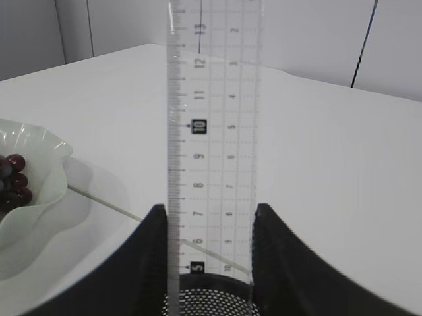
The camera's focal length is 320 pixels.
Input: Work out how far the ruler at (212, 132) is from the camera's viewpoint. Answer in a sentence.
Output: Measured from the camera, the ruler at (212, 132) is 11 cm away.
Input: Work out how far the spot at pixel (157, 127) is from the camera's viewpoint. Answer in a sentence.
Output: Measured from the camera, the spot at pixel (157, 127) is 48 cm away.
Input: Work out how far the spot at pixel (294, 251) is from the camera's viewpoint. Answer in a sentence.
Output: Measured from the camera, the spot at pixel (294, 251) is 8 cm away.
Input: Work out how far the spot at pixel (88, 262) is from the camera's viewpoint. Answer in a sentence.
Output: Measured from the camera, the spot at pixel (88, 262) is 27 cm away.
